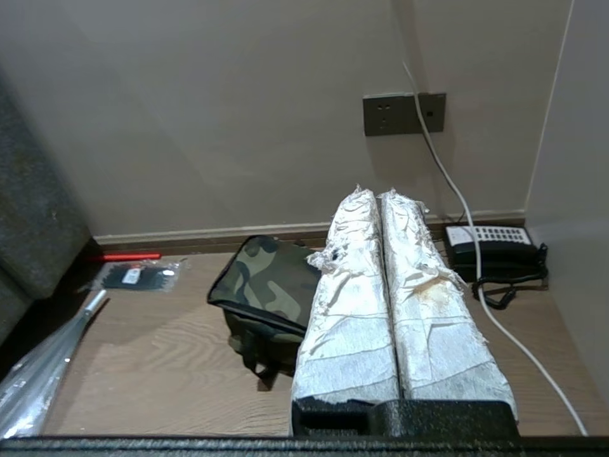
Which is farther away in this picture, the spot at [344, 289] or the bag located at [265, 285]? the bag located at [265, 285]
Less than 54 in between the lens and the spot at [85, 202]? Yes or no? yes
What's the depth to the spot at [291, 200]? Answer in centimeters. 104.1 cm
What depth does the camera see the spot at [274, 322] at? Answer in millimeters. 749 mm
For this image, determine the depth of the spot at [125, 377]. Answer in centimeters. 89.4 cm
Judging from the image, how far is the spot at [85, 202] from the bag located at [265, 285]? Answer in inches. 23.1 in
